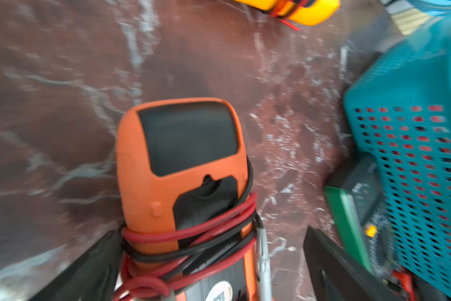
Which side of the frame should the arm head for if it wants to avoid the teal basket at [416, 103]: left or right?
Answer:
left
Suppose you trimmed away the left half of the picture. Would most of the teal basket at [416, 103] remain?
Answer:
yes
